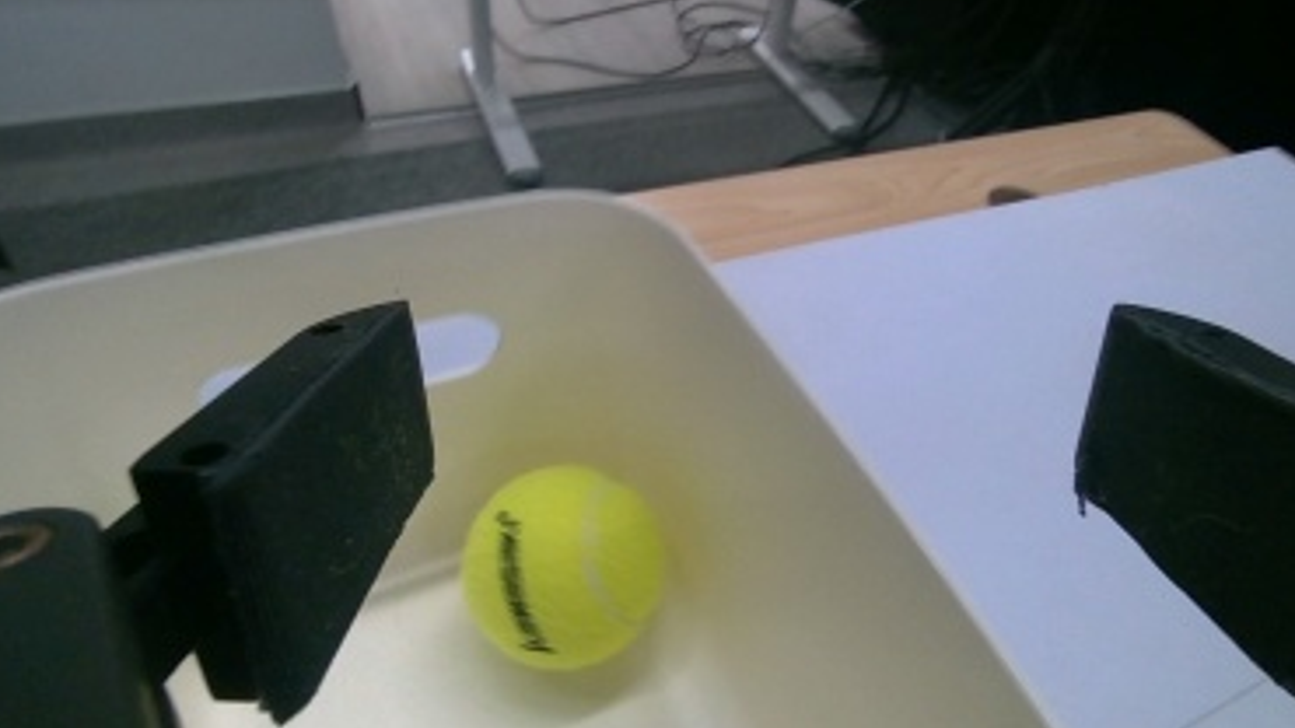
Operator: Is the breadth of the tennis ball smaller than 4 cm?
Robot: No
